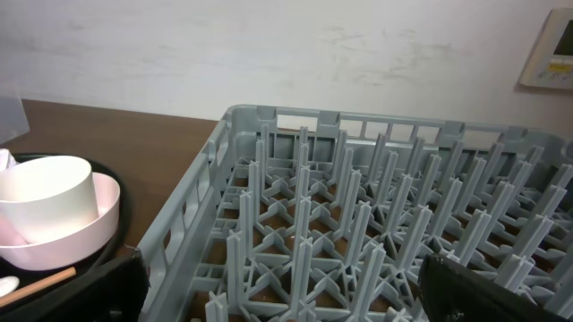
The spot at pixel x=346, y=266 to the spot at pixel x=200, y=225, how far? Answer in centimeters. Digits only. 15.0
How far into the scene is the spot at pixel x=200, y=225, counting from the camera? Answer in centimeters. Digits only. 28.5
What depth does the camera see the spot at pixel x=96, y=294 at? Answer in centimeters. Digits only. 7.0
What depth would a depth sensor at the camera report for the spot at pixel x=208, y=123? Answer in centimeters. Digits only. 62.9
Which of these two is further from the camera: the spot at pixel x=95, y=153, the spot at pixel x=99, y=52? spot at pixel x=99, y=52
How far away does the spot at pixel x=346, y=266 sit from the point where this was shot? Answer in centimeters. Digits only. 29.0
